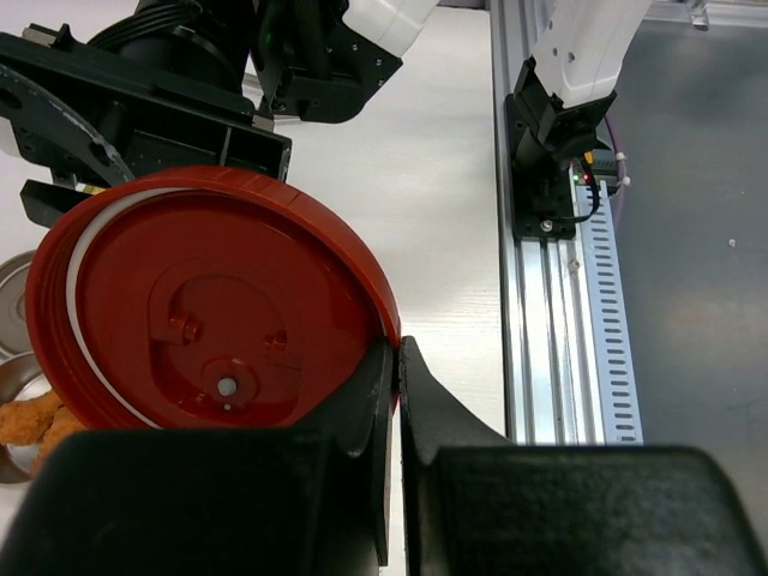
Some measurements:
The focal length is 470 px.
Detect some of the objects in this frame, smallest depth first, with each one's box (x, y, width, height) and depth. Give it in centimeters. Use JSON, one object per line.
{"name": "fried chicken piece", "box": [30, 406, 56, 70], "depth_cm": 38.9}
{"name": "fried chicken piece", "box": [0, 390, 62, 56], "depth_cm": 39.3}
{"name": "metal bowl", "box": [0, 353, 50, 131], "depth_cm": 42.3}
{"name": "round metal lid", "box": [0, 252, 34, 107], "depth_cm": 44.6}

